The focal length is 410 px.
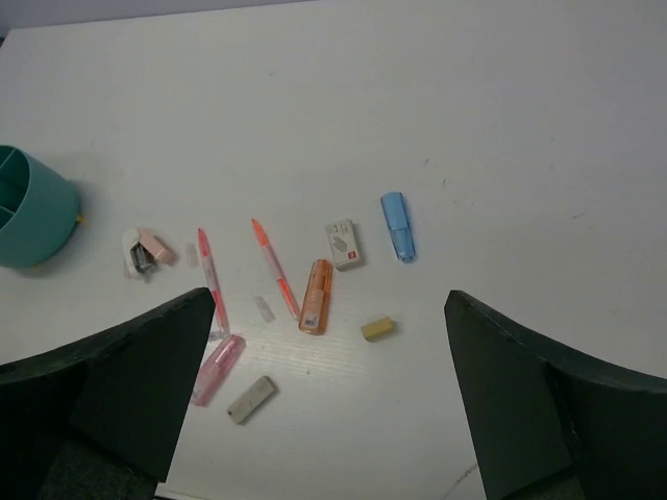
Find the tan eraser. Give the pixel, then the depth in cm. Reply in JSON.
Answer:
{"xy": [378, 328], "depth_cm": 42.0}

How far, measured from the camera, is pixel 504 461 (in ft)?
0.311

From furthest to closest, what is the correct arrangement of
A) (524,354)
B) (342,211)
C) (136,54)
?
(136,54)
(342,211)
(524,354)

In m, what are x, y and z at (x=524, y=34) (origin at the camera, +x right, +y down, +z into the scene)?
(0.241, -0.280, 0.535)

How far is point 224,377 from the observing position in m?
0.453

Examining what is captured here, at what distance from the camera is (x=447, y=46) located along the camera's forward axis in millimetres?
553

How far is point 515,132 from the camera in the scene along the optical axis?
48.7cm

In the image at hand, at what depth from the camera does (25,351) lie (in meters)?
0.517

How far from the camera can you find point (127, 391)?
3.65 inches

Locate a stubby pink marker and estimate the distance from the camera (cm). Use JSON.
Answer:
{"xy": [219, 368], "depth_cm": 45.1}

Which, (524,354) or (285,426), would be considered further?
(285,426)

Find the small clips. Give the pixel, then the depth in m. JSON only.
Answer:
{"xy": [146, 250], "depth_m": 0.516}

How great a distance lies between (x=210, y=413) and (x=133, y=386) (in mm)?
390

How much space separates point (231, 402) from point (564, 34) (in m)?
0.607

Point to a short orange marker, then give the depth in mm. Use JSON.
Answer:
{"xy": [317, 296], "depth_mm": 453}

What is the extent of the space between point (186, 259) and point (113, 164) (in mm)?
215

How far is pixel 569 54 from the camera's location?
0.510 meters

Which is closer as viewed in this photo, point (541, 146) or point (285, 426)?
point (285, 426)

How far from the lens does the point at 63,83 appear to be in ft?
2.253

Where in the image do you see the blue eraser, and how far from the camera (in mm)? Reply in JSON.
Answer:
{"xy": [397, 240], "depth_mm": 457}

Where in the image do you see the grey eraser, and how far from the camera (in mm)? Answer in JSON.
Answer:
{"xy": [251, 400], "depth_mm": 432}

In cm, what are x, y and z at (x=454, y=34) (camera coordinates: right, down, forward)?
(15.4, -29.2, 55.7)

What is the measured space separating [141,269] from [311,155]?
0.847 feet
